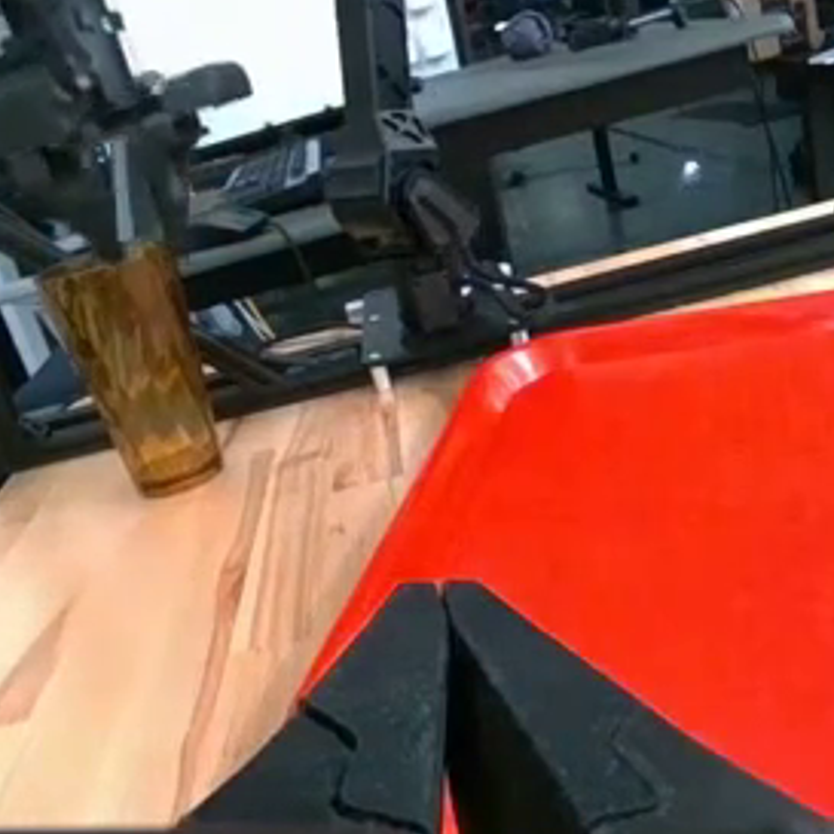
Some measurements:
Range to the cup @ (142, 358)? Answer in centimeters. Around 64.5 cm.
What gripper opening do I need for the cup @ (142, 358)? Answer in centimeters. Around 7.2 cm.
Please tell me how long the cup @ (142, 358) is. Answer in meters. Around 0.156 m.
